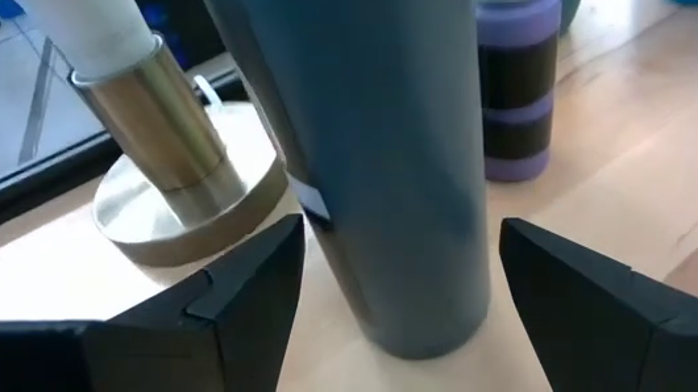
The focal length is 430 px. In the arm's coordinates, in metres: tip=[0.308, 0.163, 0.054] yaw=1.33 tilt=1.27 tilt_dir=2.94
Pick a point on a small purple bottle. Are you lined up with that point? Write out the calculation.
Small purple bottle: pixel (515, 76)
Spot straight below the gripper: (418, 339)
Error right in the picture ≈ 0.044 m
Error up in the picture ≈ 0.058 m
Picture right, in the arm's axes = (cos(yaw), sin(yaw)) = (cos(1.33), sin(1.33)) = (0.238, 0.971)
Picture up, in the arm's axes = (-sin(yaw), cos(yaw)) = (-0.971, 0.238)
Move = error right · picture right + error up · picture up = 0.044 · (0.238, 0.971) + 0.058 · (-0.971, 0.238) = (-0.046, 0.057) m
New position = tip + move = (0.308, 0.163) + (-0.046, 0.057) = (0.262, 0.220) m
Length of the move = √((-0.046)² + 0.057²) = 0.073 m
Lined up (within 0.02 m)? 0.073 ≥ 0.02, so no
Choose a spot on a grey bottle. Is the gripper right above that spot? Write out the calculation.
Grey bottle: pixel (348, 116)
Spot straight below the gripper: (418, 339)
Error right in the picture ≈ -0.007 m
Error up in the picture ≈ -0.009 m (measured parallel to the ground, though from here the point appears above the landing spot)
Picture right, in the arm's axes = (cos(yaw), sin(yaw)) = (cos(1.33), sin(1.33)) = (0.238, 0.971)
Picture up, in the arm's axes = (-sin(yaw), cos(yaw)) = (-0.971, 0.238)
Move = error right · picture right + error up · picture up = -0.007 · (0.238, 0.971) + (-0.009) · (-0.971, 0.238) = (0.007, -0.009) m
New position = tip + move = (0.308, 0.163) + (0.007, -0.009) = (0.315, 0.154) m
Length of the move = √(0.007² + (-0.009)²) = 0.011 m
Lined up (within 0.02 m)? 0.011 < 0.02, so yes
